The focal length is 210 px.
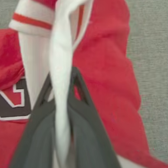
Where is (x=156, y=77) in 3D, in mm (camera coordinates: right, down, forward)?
(66, -6, 209)

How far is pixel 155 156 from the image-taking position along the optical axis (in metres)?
0.195

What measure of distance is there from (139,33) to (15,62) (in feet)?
0.408

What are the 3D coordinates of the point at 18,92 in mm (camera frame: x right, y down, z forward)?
(-58, 8, 186)

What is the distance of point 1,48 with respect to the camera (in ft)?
0.586

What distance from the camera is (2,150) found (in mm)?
172

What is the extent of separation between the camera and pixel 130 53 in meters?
0.211

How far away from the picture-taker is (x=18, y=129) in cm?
17.7

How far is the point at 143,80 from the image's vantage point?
0.207 m

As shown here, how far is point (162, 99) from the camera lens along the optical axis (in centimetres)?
20.6

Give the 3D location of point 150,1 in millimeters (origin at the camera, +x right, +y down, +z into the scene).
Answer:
(71, -88, 229)

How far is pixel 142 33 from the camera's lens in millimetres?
218

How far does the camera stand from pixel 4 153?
171mm
